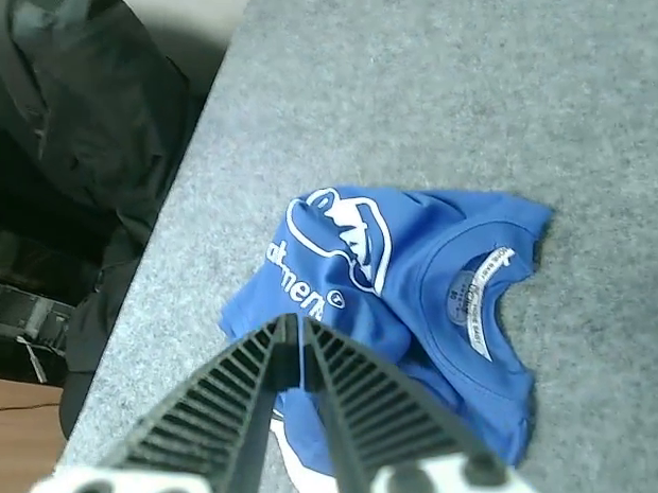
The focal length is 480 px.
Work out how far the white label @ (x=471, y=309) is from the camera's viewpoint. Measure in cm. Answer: 33.2 cm
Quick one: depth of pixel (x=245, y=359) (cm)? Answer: 11.4 cm
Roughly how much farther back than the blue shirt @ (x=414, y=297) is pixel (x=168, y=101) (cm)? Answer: 19.6 cm
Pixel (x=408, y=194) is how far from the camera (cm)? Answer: 35.6 cm
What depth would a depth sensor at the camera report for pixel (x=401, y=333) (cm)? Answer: 31.6 cm
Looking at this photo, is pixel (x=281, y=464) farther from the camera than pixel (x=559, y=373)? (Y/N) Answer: Y
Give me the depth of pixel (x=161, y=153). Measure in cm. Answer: 51.9 cm
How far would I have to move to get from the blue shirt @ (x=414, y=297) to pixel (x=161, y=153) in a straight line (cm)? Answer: 33.8 cm
